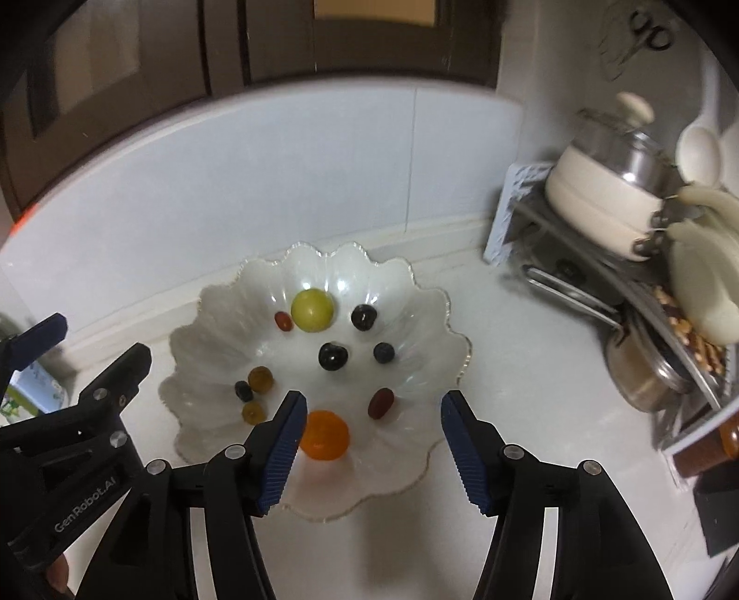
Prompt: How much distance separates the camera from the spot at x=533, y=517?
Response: 45 millimeters.

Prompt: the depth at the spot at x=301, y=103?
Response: 228 millimeters.

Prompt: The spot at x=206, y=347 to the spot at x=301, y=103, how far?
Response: 268 millimeters.

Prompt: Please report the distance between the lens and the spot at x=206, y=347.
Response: 271 millimeters.

